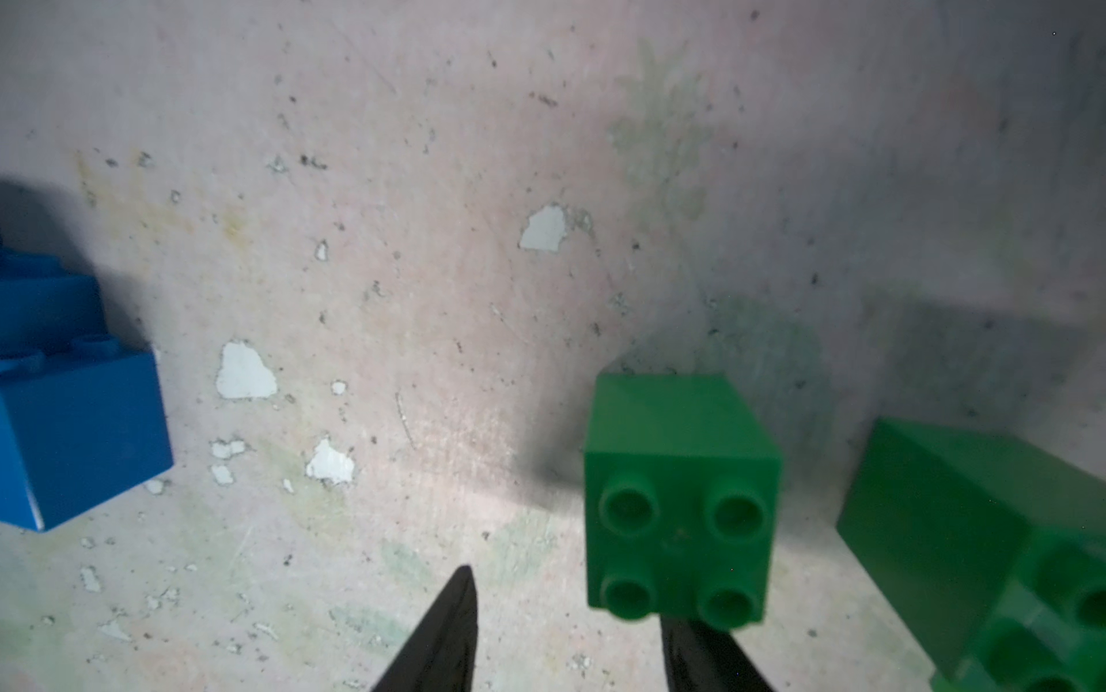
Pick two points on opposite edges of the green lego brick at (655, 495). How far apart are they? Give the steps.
True size ≈ 2.9 cm
Edges: (585, 488), (775, 508)
Apparent size = √((775 − 585)² + (508 − 488)²) = 191 px
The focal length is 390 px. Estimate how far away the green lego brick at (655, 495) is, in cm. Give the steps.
Distance from the camera = focal length × true size ÷ apparent size = 390 × 2.9 ÷ 191 = 5.9 cm
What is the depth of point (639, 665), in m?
0.124
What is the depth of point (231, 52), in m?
0.095
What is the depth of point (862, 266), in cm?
8.5
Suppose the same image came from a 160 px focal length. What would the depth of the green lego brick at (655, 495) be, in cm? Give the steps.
Distance from the camera = focal length × true size ÷ apparent size = 160 × 2.9 ÷ 191 = 2.4 cm
